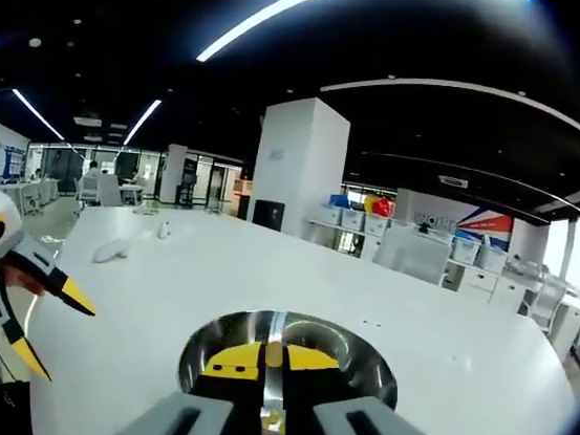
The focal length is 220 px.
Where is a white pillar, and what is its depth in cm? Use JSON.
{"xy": [299, 168], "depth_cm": 293.6}
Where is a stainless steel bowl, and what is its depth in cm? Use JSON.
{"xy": [366, 372], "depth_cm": 17.8}
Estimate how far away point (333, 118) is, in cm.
307.7
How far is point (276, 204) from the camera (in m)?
2.980
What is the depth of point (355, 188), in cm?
620.2
